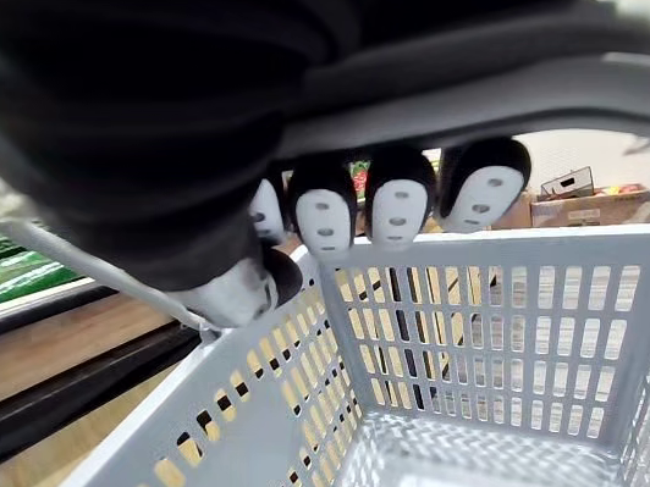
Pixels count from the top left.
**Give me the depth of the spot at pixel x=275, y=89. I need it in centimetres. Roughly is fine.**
6 centimetres

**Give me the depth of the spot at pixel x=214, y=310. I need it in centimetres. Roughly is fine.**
9 centimetres

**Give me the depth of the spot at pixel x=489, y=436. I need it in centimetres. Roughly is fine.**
31 centimetres

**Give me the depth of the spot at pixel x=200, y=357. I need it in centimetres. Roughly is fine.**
19 centimetres

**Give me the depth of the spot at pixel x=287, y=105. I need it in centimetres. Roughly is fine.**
7 centimetres

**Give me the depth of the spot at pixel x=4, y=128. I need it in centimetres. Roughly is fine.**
5 centimetres

